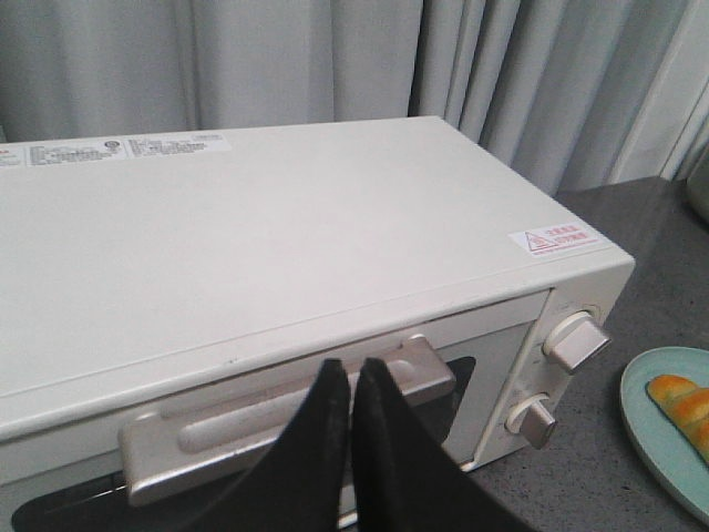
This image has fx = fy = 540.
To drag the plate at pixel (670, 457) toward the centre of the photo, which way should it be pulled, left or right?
left
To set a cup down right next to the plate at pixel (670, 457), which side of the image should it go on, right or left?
right
